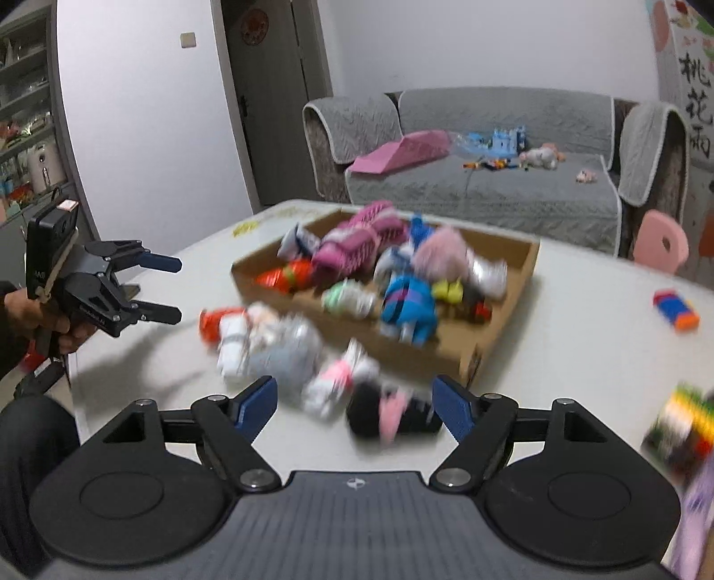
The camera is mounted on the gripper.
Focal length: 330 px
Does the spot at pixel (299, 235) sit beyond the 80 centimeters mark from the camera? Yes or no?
no
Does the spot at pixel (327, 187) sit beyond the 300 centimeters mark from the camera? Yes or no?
no
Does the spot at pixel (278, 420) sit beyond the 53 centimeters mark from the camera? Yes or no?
no
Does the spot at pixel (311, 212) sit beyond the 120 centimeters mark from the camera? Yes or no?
no
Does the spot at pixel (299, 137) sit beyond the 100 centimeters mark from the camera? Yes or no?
yes
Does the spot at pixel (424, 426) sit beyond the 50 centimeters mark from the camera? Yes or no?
no
